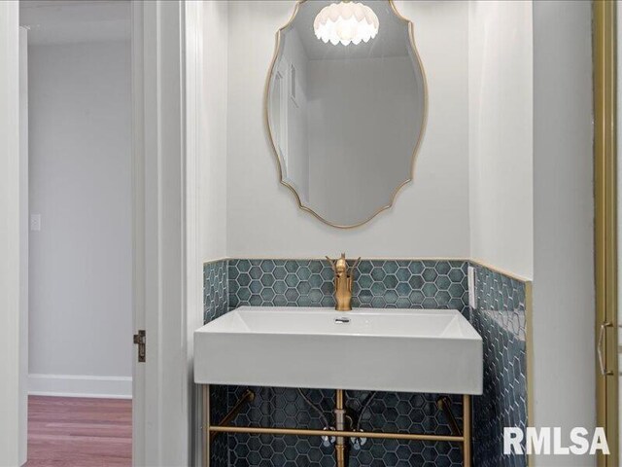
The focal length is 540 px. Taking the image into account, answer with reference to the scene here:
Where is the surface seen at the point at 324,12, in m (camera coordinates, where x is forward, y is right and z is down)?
(2.09, 0.05, -0.86)

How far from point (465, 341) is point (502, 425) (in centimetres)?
25

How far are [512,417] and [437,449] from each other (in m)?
0.66

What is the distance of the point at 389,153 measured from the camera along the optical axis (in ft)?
6.73

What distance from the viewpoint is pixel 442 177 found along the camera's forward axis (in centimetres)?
204

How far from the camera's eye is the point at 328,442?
1998 mm

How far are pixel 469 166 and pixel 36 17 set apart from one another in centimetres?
251

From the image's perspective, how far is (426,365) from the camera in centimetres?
150

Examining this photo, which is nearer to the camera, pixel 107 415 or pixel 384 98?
pixel 384 98

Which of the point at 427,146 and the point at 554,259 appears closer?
the point at 554,259

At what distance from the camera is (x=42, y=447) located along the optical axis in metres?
2.70

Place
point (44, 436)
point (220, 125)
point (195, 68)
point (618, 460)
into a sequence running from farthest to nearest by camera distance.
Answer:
point (44, 436) > point (220, 125) > point (195, 68) > point (618, 460)

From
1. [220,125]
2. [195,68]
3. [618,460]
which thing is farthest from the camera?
[220,125]

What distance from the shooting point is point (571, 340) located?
1236mm

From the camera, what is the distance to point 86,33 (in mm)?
3305

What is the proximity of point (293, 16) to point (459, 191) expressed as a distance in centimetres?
94

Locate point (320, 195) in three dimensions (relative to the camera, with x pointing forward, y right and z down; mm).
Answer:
(2080, 36, -149)

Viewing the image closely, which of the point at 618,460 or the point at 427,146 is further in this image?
the point at 427,146

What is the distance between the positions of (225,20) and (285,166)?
0.62m

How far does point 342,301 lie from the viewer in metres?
1.99

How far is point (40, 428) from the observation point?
2.93 metres

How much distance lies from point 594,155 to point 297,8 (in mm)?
1312

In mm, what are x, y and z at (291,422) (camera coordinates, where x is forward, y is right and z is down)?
(2035, -76, 718)
